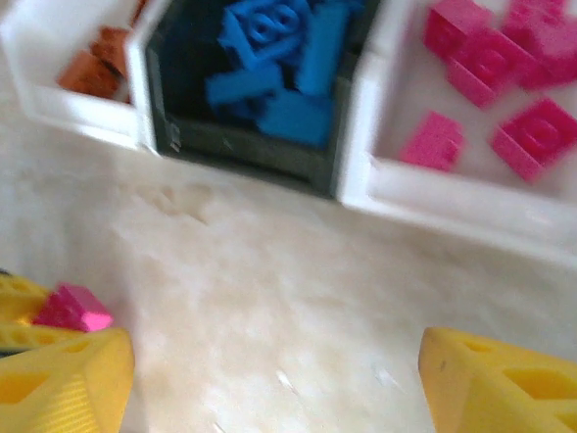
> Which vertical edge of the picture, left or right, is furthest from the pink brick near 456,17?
Left.
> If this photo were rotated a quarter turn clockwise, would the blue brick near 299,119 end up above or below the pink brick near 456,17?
Above.
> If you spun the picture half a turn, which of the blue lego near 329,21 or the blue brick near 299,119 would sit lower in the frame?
The blue lego.
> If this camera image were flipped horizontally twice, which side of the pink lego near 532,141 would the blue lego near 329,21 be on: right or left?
Left.
